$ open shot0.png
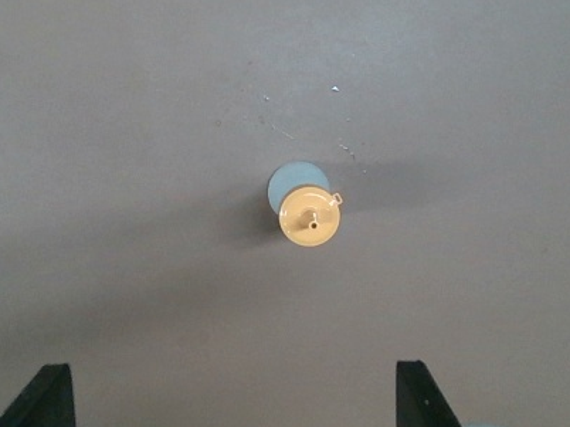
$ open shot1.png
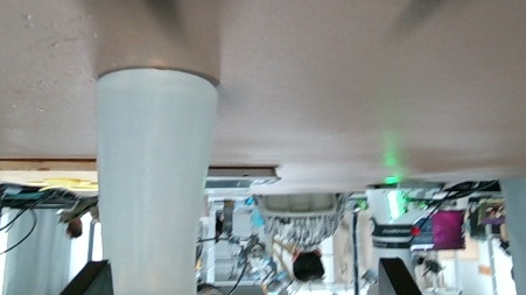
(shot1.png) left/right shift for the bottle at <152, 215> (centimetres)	left 5.3
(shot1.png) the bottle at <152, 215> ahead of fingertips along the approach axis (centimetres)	6.9
